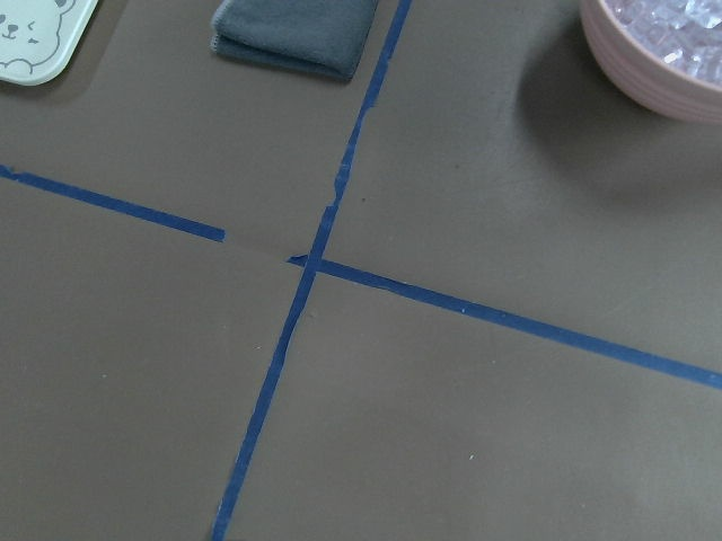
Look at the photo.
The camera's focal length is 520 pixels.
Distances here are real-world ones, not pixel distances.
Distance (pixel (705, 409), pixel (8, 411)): 50.9cm
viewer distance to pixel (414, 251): 39.7cm
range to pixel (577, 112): 41.2cm
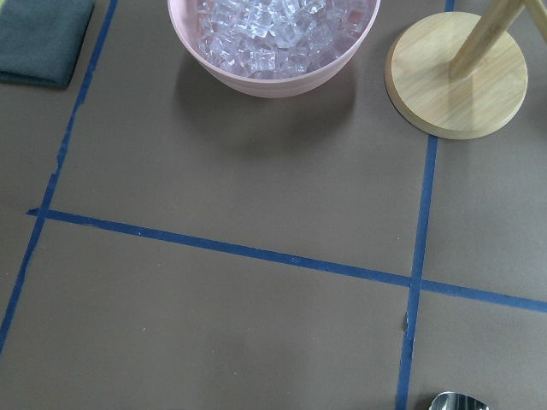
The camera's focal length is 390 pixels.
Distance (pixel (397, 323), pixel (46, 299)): 36.0cm
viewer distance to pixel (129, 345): 39.6cm
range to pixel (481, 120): 41.5cm
